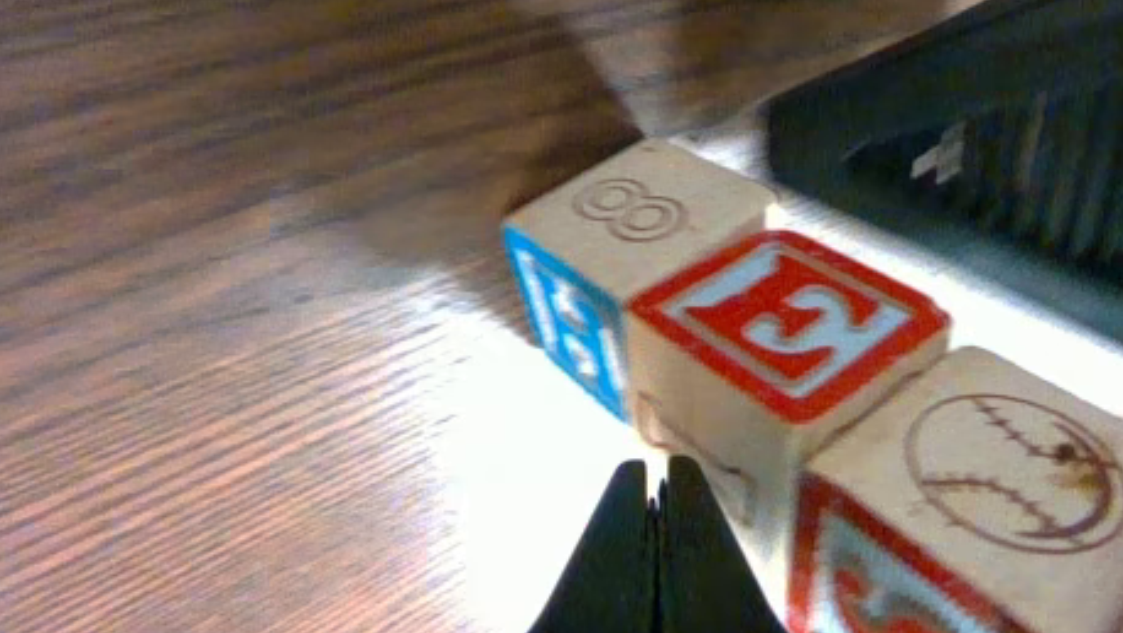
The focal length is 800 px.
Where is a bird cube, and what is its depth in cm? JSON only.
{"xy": [996, 509], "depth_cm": 7.6}
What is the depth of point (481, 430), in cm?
13.6
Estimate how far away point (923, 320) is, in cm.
9.3
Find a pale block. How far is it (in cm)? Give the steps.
Pixel: (778, 337)
Edges: (633, 307), (830, 436)
Span in pixels = √((830 - 633)² + (436 - 307)²) = 235 px
True span ≈ 2.9 cm
Depth = focal length · true span / span in pixels = 800 · 2.9 / 235 = 9.9 cm
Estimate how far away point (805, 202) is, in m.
0.140
